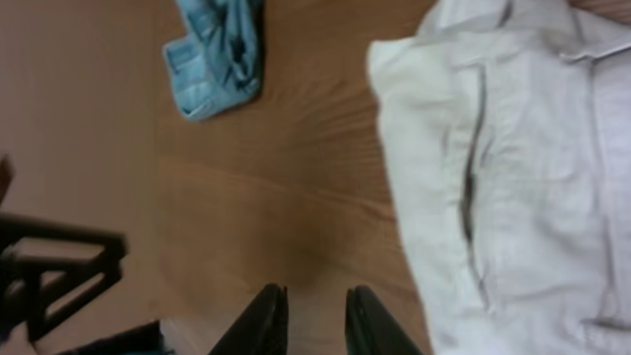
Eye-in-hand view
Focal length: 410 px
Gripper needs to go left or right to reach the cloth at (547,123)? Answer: right
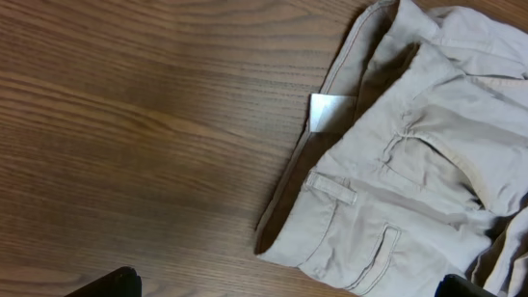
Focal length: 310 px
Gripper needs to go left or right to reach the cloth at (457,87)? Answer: right
